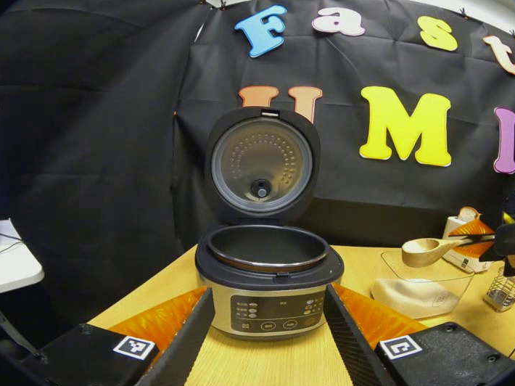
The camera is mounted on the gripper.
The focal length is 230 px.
Q: how wide the lid near [262, 153] is?
A: 0.202 m
Q: How far is the lid near [262, 153] from me, looking through this camera?
A: 0.408 m
